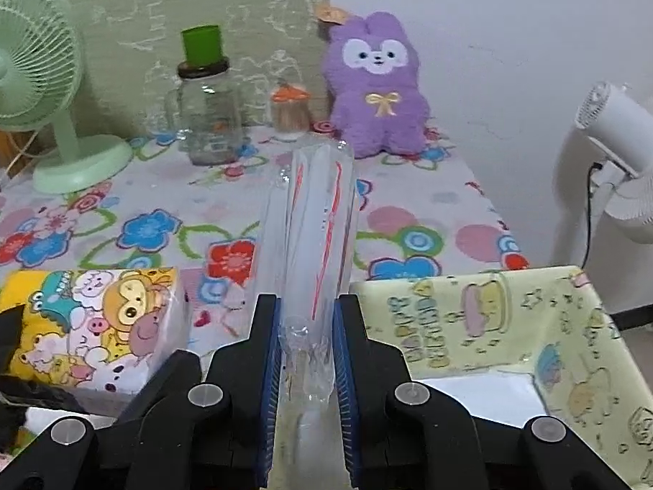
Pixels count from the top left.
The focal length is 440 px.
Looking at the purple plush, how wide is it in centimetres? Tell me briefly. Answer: Approximately 11.8 cm.
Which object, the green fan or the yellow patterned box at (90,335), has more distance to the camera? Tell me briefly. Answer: The green fan is deeper.
